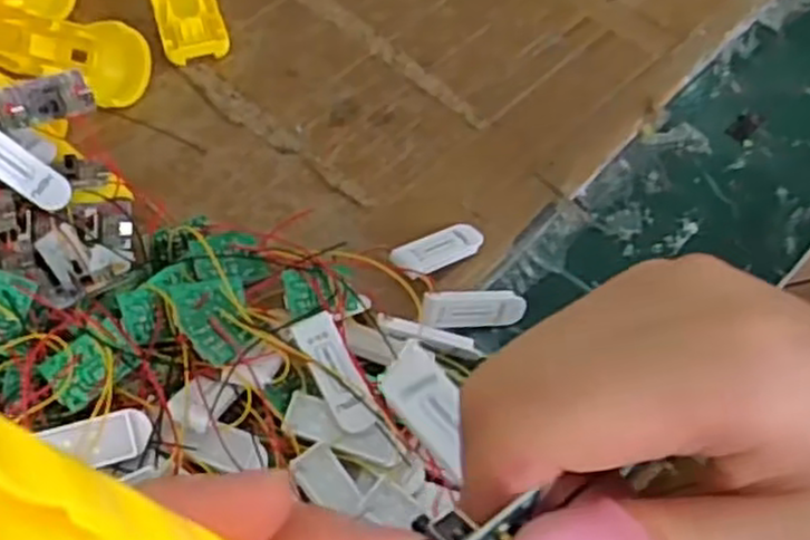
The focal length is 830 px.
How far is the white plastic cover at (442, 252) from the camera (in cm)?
45.6
